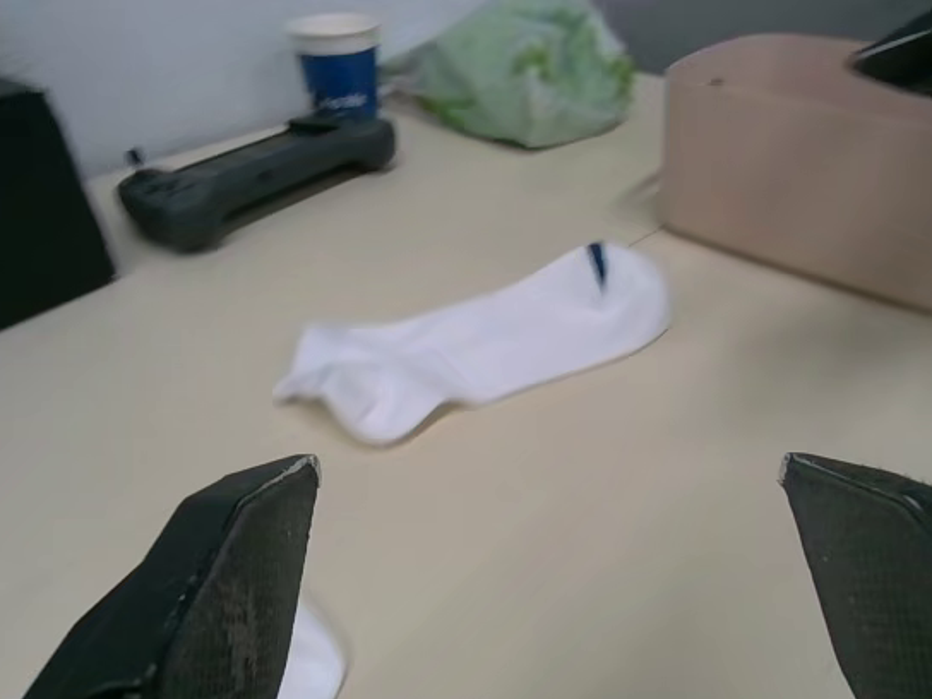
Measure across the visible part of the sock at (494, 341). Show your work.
True size ≈ 21.3 cm
Endpoints: (301, 398), (667, 292)
Size in the image = √((667 - 301)² + (398 - 292)²) = 381 px
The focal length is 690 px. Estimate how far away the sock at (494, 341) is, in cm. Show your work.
Depth = focal length × true size / size in the image = 690 × 21.3 / 381 = 38.6 cm
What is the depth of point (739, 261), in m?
0.444
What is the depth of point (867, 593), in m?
0.080
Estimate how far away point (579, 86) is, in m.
0.631
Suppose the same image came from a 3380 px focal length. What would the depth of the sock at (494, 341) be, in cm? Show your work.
Depth = focal length × true size / size in the image = 3380 × 21.3 / 381 = 189.0 cm
